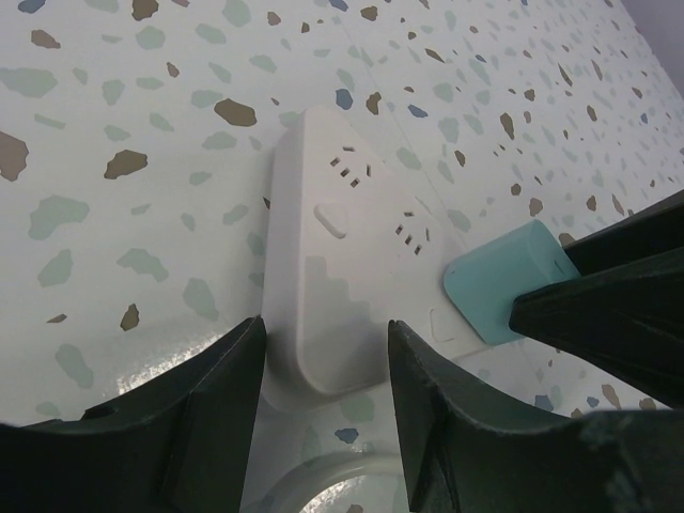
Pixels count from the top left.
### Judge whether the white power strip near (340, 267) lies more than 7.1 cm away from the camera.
yep

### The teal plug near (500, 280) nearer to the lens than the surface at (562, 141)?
yep

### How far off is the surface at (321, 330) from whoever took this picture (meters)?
0.142 m

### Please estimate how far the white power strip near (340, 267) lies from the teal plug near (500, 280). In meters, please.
0.064 m

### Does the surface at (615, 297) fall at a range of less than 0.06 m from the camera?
nope

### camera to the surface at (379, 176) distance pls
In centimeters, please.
20.0 cm

